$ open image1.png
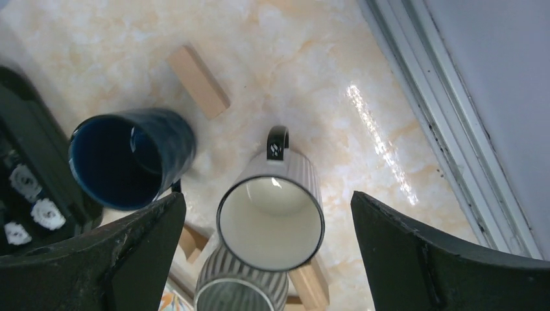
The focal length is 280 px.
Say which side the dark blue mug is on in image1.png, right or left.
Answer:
left
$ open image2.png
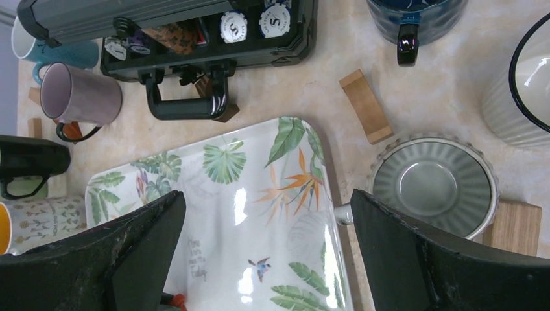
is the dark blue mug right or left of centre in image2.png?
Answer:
right
